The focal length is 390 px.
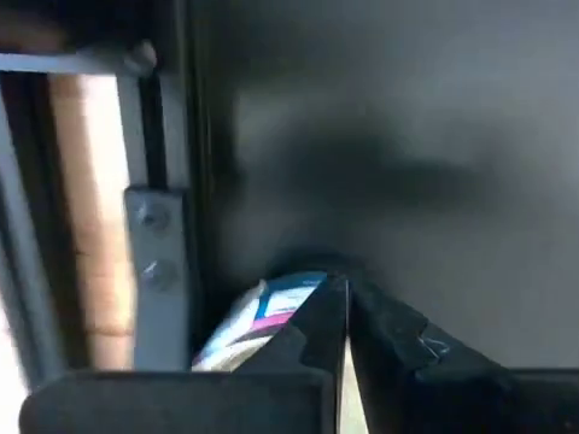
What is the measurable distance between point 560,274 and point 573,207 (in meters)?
0.025

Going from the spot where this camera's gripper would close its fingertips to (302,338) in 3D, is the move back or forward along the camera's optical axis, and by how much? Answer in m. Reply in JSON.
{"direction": "back", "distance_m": 0.041}

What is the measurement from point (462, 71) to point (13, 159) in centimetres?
13.7

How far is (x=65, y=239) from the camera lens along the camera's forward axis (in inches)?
5.52

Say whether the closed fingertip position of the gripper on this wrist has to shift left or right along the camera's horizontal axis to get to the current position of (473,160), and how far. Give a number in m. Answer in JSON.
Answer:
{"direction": "right", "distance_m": 0.042}

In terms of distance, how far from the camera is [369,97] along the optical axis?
0.389 ft

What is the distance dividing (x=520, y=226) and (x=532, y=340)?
0.160ft

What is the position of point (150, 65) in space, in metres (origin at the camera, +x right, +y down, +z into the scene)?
(-0.037, -0.040, 0.106)

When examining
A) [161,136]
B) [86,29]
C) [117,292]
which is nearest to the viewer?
[86,29]

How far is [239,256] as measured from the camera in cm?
14.4

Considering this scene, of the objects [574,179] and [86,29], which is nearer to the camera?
[86,29]

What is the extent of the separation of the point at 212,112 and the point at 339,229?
0.187ft

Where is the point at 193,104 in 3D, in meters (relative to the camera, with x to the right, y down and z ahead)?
(-0.028, -0.033, 0.117)

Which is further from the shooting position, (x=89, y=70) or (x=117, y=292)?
(x=117, y=292)

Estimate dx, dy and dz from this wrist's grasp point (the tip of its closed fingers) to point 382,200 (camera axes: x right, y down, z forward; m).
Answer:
(0.015, -0.026, 0.021)

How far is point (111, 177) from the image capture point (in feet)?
0.428

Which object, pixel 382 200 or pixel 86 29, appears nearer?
pixel 86 29

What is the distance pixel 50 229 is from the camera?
13.6 cm

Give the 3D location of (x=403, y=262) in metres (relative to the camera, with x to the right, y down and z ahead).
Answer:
(0.041, 0.016, 0.137)

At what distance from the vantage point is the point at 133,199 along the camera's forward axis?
118 mm

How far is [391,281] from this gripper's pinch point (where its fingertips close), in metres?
0.037

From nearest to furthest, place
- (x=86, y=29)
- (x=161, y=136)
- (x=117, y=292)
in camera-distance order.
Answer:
(x=86, y=29), (x=161, y=136), (x=117, y=292)

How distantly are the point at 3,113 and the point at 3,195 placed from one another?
27mm

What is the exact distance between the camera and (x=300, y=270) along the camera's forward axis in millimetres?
140

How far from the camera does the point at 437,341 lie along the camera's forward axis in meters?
0.065

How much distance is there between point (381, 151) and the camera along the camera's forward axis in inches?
4.90

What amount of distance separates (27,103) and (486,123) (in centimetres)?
14.1
